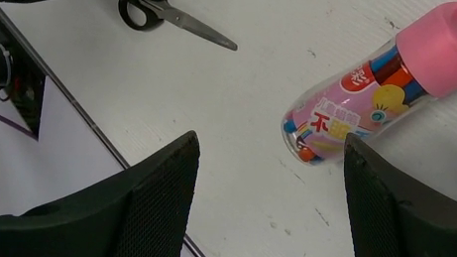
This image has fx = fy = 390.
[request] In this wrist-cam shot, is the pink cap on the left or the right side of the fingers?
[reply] Right.
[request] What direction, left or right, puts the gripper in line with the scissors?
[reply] Left.
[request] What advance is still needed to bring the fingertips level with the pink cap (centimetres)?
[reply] 6.0 centimetres.
